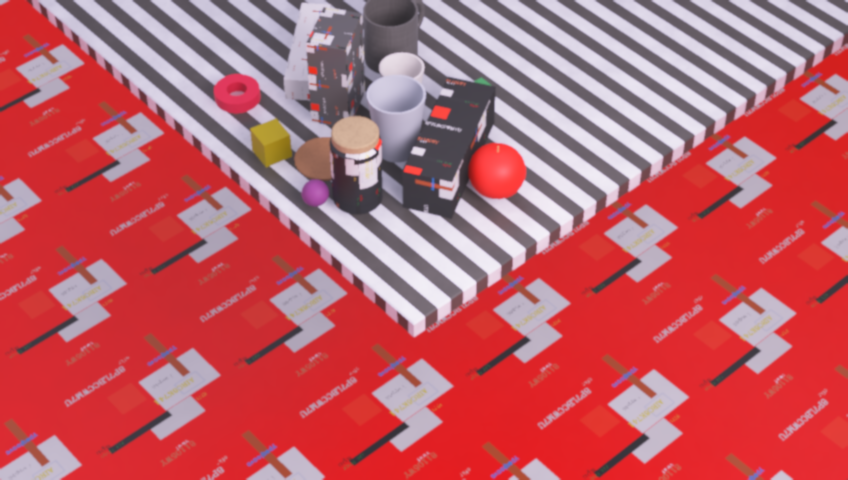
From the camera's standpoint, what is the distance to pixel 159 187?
11.965 feet

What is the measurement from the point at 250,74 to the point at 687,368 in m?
1.191

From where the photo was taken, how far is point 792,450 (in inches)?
124.01

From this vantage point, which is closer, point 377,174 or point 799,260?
point 377,174

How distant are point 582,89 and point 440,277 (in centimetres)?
45.6

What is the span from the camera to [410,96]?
242.9 cm

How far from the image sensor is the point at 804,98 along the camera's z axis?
12.633 ft

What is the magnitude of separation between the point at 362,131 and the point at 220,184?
1411 mm

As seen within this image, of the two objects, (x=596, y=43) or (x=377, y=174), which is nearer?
(x=377, y=174)

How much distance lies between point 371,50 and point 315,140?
0.189 metres

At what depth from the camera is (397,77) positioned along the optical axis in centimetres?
241.5

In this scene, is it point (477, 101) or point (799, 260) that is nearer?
point (477, 101)

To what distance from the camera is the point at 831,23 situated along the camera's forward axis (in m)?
2.669

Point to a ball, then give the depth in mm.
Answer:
[315,193], 2352 mm

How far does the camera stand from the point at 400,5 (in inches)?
101.56

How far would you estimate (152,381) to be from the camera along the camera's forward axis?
10.720ft

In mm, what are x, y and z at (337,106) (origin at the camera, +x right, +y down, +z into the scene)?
(-131, -202, 2467)

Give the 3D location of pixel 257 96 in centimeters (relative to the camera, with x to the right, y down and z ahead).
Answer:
(-25.7, -22.2, 252.4)
